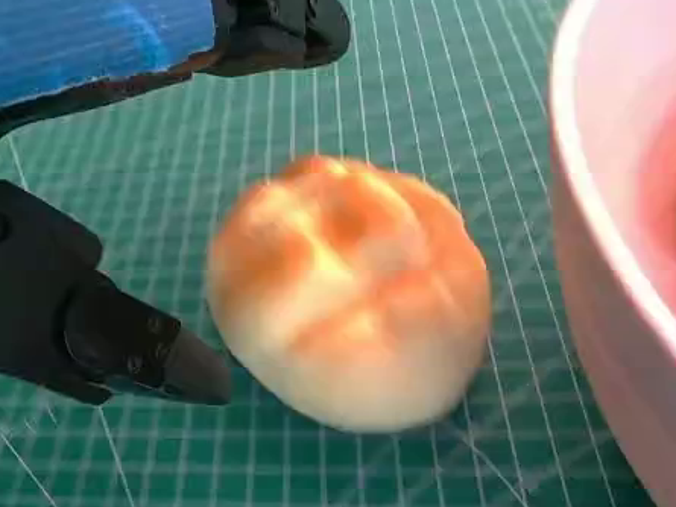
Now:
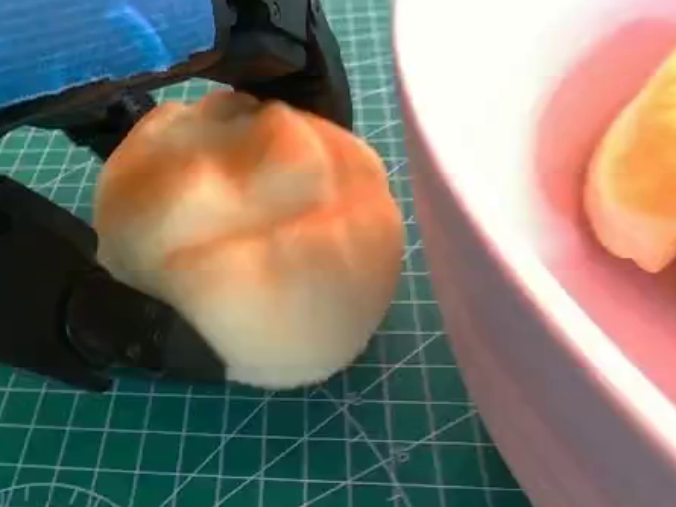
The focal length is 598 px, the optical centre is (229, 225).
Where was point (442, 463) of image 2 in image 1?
[570, 493]
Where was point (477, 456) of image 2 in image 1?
[605, 485]
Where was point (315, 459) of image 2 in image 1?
[449, 494]
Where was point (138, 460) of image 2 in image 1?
[286, 501]
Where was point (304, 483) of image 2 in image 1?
out of view
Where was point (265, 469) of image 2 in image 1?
[404, 506]
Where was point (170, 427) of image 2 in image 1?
[310, 468]
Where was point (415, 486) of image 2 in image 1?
out of view
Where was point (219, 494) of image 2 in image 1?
out of view
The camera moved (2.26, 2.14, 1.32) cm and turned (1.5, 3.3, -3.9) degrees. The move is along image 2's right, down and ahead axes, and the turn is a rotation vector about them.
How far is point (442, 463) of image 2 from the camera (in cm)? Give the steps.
In image 1: (570, 493)
Lens distortion: small
Corrected for the turn = (570, 493) rotated by (-1.5, -3.3, 3.9) degrees = (511, 525)
Parallax in x = 511 - 442 = 69 px
Pixels from centre = 511 - 229 = 282 px
Depth = (focal length * move right - pixels from centre * move ahead) / parallax = (598 * 2.26 - 282 * 1.32) / 69 = (1351.48 - 372.24) / 69 = 979.24 / 69 = 14.2 cm
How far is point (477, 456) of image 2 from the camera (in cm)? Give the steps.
In image 1: (605, 485)
Lens distortion: small
Corrected for the turn = (605, 485) rotated by (-1.5, -3.3, 3.9) degrees = (544, 518)
Parallax in x = 544 - 477 = 67 px
Pixels from centre = 544 - 229 = 315 px
Depth = (focal length * move right - pixels from centre * move ahead) / parallax = (598 * 2.26 - 315 * 1.32) / 67 = (1351.48 - 415.8) / 67 = 935.68 / 67 = 14.0 cm
